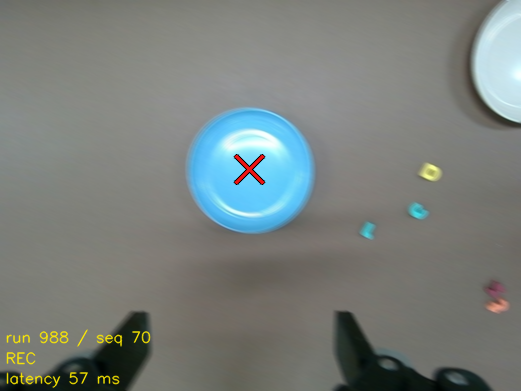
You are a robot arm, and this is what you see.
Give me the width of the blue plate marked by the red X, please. about 19.9 centimeters
